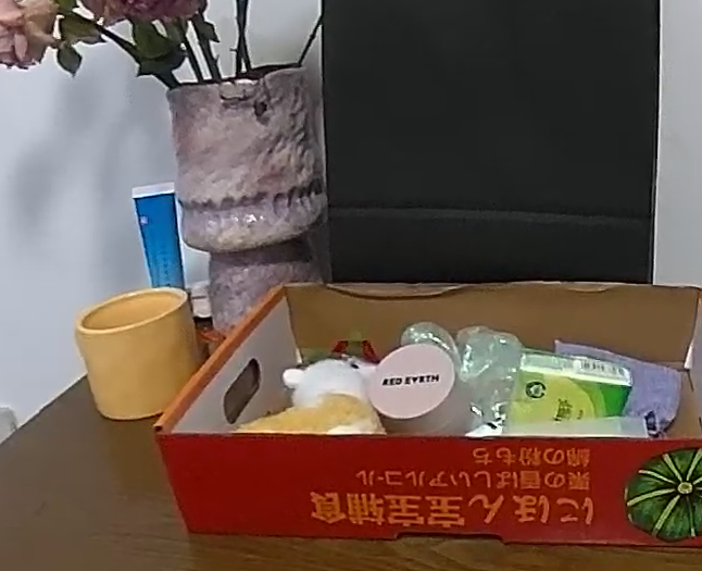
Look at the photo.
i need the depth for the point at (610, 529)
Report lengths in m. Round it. about 0.39 metres
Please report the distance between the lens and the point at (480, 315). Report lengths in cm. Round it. about 60 centimetres
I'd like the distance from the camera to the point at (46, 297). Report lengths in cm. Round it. about 98 centimetres
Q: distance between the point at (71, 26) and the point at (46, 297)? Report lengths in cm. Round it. about 45 centimetres
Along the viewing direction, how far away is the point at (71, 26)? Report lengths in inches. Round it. about 24 inches
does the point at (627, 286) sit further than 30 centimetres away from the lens yep
